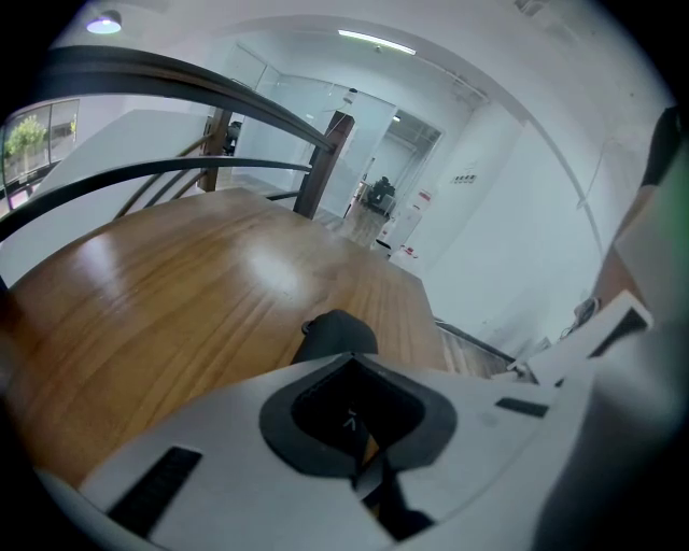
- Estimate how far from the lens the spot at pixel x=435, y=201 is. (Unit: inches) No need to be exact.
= 80
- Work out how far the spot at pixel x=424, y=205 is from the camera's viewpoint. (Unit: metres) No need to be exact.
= 2.20
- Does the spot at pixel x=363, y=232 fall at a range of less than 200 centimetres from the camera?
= no
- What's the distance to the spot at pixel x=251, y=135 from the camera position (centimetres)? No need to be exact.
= 250
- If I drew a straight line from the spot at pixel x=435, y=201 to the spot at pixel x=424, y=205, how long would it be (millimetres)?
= 185
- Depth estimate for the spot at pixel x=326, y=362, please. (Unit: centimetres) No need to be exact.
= 9
